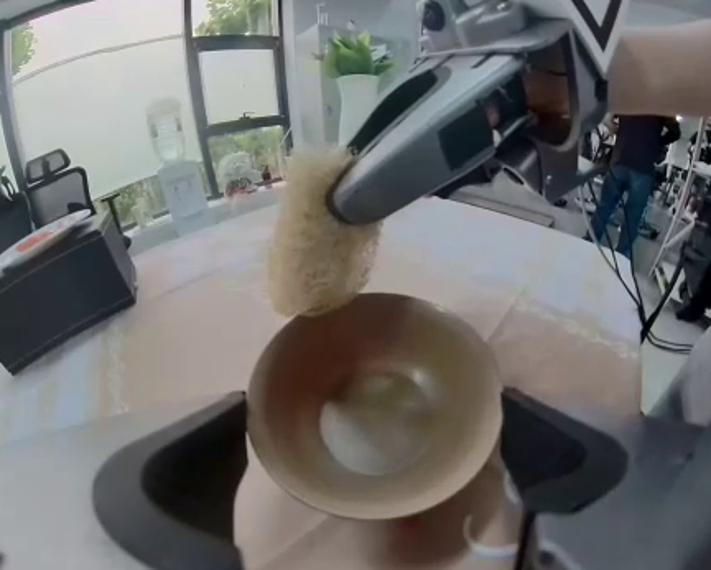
Depth-wise, the point at [242, 172] or the point at [328, 373]: which comes first?
Answer:
The point at [328, 373].
Out of the point at [198, 142] and the straw-coloured loofah scrubber, which one is the farther away?
Answer:
The point at [198, 142].
What distance is the point at [566, 335] from the camera at?
Answer:
Approx. 16.1 cm.
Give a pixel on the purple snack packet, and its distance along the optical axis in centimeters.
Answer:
No purple snack packet in this image.
